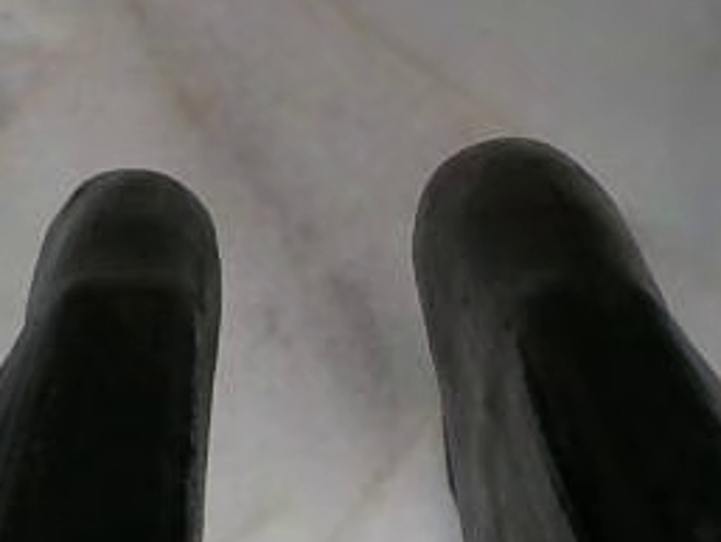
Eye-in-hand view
* **the spot at pixel [467, 94] depth (from camera) (centimeters):** 66.4
* **distance from the spot at pixel [618, 1] to the spot at pixel [349, 228] (centimeters):** 20.2
* **estimated depth of the spot at pixel [209, 54] (centimeters):** 66.9
